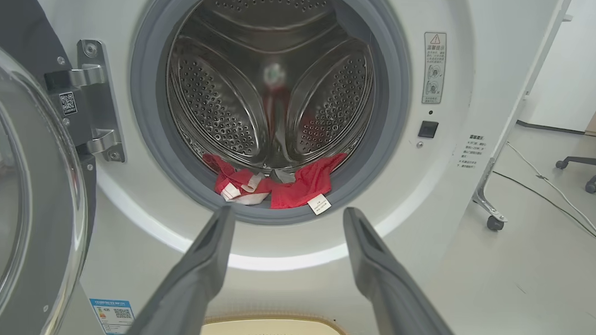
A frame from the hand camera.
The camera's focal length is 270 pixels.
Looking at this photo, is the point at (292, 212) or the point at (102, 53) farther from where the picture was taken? The point at (292, 212).
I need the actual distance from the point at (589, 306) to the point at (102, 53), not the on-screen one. 1273mm.
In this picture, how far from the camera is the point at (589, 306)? 735mm.
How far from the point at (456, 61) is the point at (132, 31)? 366mm.
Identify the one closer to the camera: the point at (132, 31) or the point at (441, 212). The point at (132, 31).
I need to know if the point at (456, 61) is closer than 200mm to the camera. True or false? False.
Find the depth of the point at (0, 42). 209mm.
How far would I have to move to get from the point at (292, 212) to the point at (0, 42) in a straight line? 355mm.
